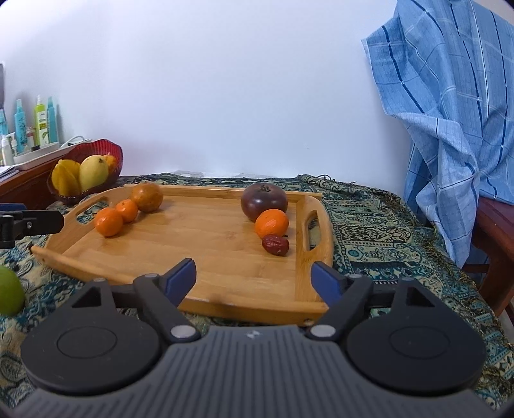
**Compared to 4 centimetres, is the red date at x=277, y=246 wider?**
Nope.

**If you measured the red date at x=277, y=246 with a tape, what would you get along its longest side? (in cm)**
Lengthwise, the red date at x=277, y=246 comes in at around 3.0 centimetres.

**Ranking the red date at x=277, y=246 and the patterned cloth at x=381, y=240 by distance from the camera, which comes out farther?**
When the red date at x=277, y=246 and the patterned cloth at x=381, y=240 are compared by camera distance, the farther is the patterned cloth.

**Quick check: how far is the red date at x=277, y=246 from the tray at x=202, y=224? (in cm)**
Going straight from the red date at x=277, y=246 to the tray at x=202, y=224 covers 12.3 centimetres.

